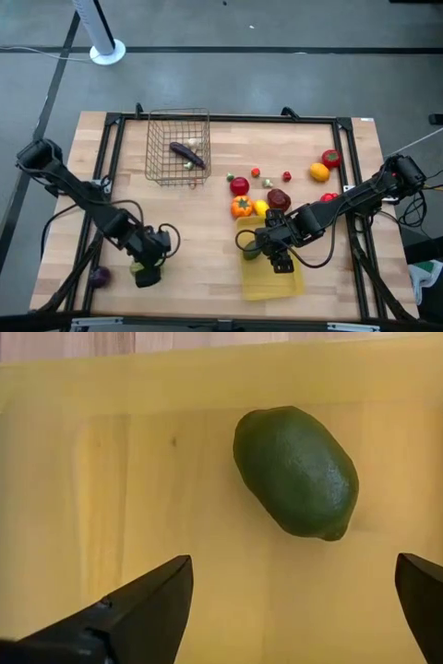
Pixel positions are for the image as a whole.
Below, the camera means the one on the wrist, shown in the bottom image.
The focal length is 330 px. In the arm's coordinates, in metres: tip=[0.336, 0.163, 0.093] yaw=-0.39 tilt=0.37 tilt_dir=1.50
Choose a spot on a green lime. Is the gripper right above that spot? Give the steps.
Green lime: pixel (295, 470)
Where the gripper would land: (295, 545)
Error right in the image: about 0.001 m
Error up in the image: about 0.040 m
Image right, in the arm's axes = (cos(yaw), sin(yaw)) = (cos(-0.39), sin(-0.39)) = (0.925, -0.380)
Image up, in the arm's axes = (-sin(yaw), cos(yaw)) = (0.380, 0.925)
Move = error right * image right + error up * image up = 0.001 * (0.925, -0.380) + 0.040 * (0.380, 0.925) = (0.016, 0.037) m
New position = tip + move = (0.336, 0.163) + (0.016, 0.037) = (0.352, 0.200) m
Length of the move = sqrt(0.016^2 + 0.037^2) = 0.040 m
Lined up (within 0.02 m)? 0.040 >= 0.02, so no
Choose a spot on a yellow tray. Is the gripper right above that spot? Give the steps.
Yellow tray: pixel (269, 588)
Where the gripper would land: (295, 545)
Error right in the image: about -0.015 m
Error up in the image: about -0.027 m
Image right, in the arm's axes = (cos(yaw), sin(yaw)) = (cos(-0.39), sin(-0.39)) = (0.925, -0.380)
Image up, in the arm's axes = (-sin(yaw), cos(yaw)) = (0.380, 0.925)
Move = error right * image right + error up * image up = -0.015 * (0.925, -0.380) + (-0.027) * (0.380, 0.925) = (-0.024, -0.019) m
New position = tip + move = (0.336, 0.163) + (-0.024, -0.019) = (0.312, 0.144) m
Length of the move = sqrt((-0.024)^2 + (-0.019)^2) = 0.031 m
Lined up (within 0.02 m)? 0.031 >= 0.02, so no
